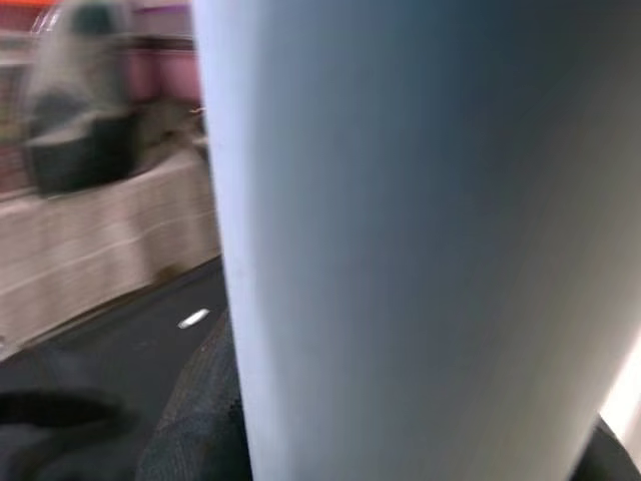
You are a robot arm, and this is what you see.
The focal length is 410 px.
**How far from the camera would you say the point at x=410, y=393 is, in inches?**
The z-distance from the camera to the point at x=410, y=393 is 2.3 inches.

**dist the point at x=394, y=441 to the point at x=410, y=393, in inches?**
The distance of the point at x=394, y=441 from the point at x=410, y=393 is about 0.4 inches.

**Say how far the point at x=267, y=400 is from the point at x=321, y=103. (Unit: inches)**
In the real scene, the point at x=267, y=400 and the point at x=321, y=103 are separated by 1.8 inches, point to point.

**Distance between the point at x=303, y=397 and the point at x=366, y=247 please
(Unit: inches)**
The distance separating the point at x=303, y=397 and the point at x=366, y=247 is roughly 1.1 inches.

**Tell me the distance from the camera to the point at x=321, y=103. (Unit: inches)**
The depth of the point at x=321, y=103 is 1.7 inches.

